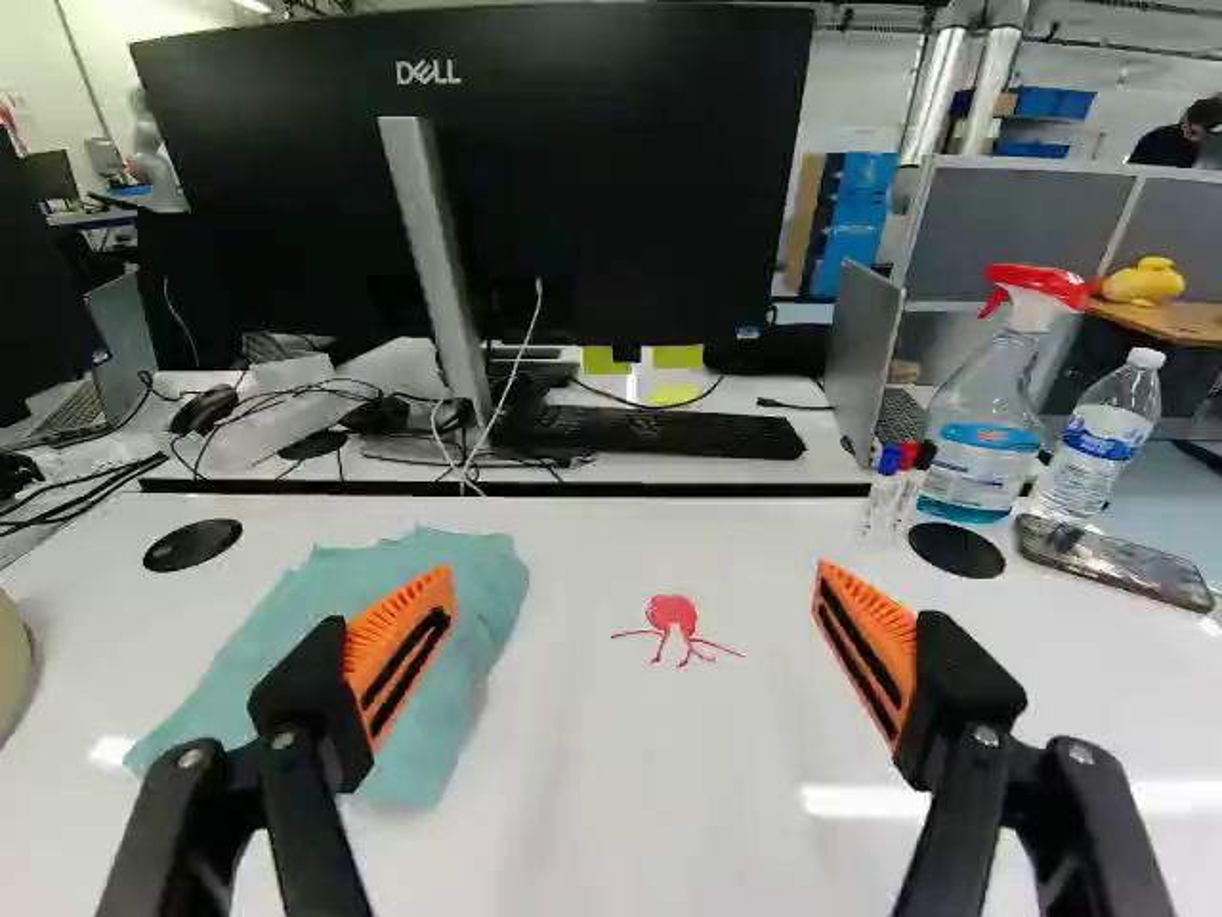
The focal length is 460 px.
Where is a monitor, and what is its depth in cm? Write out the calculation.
Location: (594, 172)
Endpoints: (182, 179), (787, 179)
Span in the image = 787 - 182 = 605 px
Real span ~ 68.6 cm
Distance = focal length * real span / span in the image = 460 * 68.6 / 605 = 52.2 cm
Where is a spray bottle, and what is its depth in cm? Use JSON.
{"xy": [978, 440], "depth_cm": 47.8}
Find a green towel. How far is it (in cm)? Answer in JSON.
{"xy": [459, 692], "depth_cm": 32.7}
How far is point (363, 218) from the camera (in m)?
0.523
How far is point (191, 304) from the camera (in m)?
2.754
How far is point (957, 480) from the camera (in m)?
0.504
